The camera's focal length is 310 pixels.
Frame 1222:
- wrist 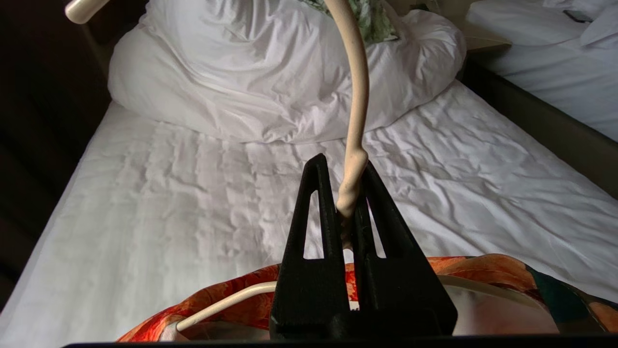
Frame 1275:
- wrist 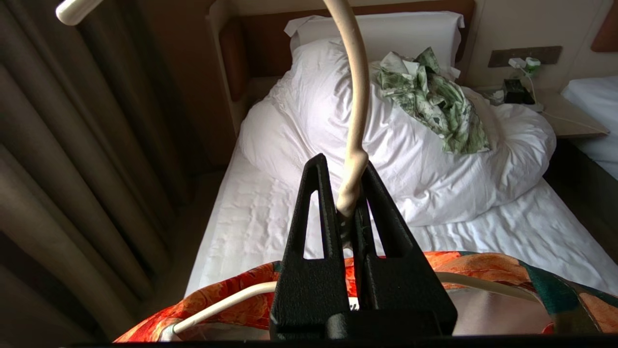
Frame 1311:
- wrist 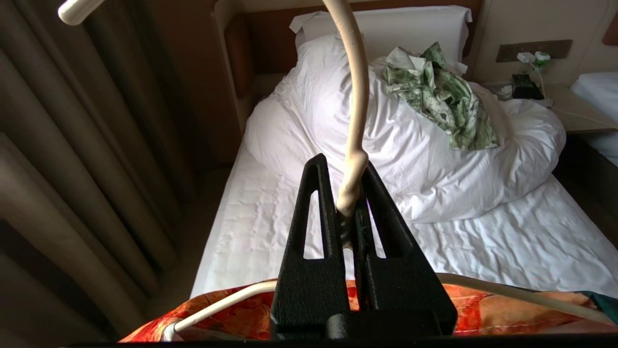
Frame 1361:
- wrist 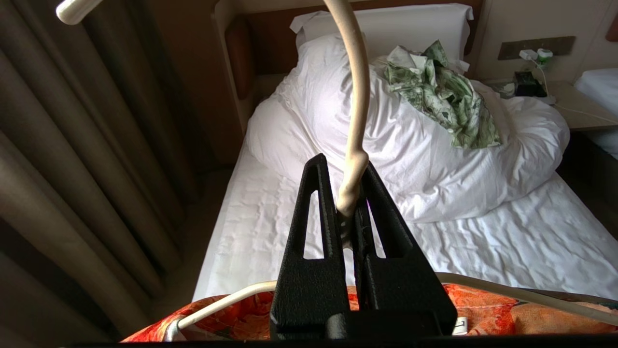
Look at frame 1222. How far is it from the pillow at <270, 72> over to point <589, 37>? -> I get 119.2 centimeters.
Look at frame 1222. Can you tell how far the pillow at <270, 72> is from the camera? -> 76.6 centimeters or so.
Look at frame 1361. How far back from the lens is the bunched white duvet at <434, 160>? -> It's about 90.1 centimeters away.
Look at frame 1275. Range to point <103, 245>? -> Close to 137.7 centimeters.
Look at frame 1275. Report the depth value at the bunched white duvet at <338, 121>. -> 95.2 centimeters from the camera.
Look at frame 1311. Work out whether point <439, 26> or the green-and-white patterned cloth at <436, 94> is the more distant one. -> It would be point <439, 26>.
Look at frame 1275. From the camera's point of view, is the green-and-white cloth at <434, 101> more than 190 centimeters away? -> Nope
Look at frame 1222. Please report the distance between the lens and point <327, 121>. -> Looks like 78.9 centimeters.
